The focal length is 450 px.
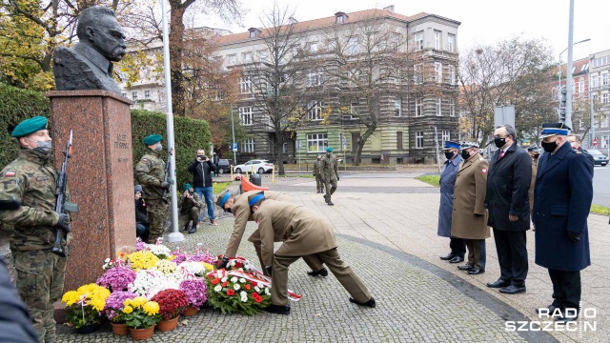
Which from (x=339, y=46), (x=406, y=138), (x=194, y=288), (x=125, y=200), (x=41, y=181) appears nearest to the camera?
(x=41, y=181)

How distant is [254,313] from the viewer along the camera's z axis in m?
4.95

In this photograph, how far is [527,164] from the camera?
563 centimetres

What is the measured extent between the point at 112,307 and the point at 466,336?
11.2 ft

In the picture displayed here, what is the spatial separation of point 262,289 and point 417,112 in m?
50.5

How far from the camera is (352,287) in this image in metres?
5.11

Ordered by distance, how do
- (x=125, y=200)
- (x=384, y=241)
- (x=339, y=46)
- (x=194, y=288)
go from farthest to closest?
(x=339, y=46) > (x=384, y=241) > (x=125, y=200) > (x=194, y=288)

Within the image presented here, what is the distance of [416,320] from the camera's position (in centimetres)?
477

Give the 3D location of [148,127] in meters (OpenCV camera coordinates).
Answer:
(-4.31, -1.22, 12.37)

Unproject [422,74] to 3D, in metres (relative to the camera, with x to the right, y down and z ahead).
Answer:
(10.88, -8.94, 41.62)

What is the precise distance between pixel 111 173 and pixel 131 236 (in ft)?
3.43

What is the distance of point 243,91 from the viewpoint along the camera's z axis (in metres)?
53.6

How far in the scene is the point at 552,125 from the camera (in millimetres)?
5043

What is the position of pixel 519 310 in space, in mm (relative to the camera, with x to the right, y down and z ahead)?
(2419, 1561, 5066)

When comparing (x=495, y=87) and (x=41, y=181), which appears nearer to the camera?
(x=41, y=181)

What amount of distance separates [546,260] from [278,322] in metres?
2.90

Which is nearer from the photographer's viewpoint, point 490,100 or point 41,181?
point 41,181

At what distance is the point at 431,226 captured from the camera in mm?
11000

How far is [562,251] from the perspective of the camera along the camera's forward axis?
465cm

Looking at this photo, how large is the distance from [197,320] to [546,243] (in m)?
3.79

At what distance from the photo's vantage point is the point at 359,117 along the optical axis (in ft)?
144

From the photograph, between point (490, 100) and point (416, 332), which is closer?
point (416, 332)

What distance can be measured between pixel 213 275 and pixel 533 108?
44.0 m
